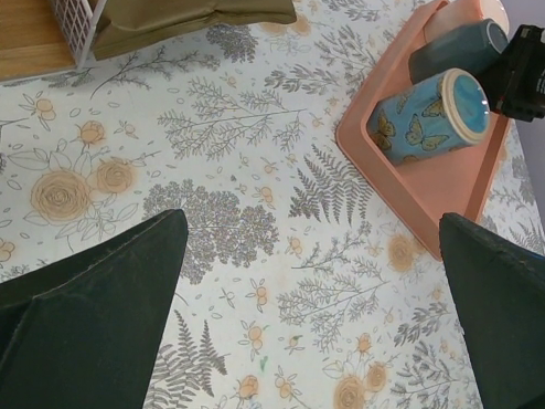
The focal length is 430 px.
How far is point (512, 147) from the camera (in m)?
0.754
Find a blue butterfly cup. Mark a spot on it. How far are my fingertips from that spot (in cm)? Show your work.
Where the fingertips would meet: at (311, 221), depth: about 14.9 cm
Blue butterfly cup: at (429, 115), depth: about 44.2 cm
Ahead = object depth - fingertip depth = 44.2 - 14.9 = 29.3 cm
Right of the fingertips: about 11.8 cm
Down from the fingertips: about -7.2 cm
Straight-line distance = sqrt(ahead^2 + right^2 + down^2) = sqrt(29.3^2 + 11.8^2 + (-7.2)^2) = 32.4 cm
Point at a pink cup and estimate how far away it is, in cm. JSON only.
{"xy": [481, 10], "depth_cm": 57.2}
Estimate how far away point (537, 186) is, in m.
0.786
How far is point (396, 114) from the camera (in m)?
0.476
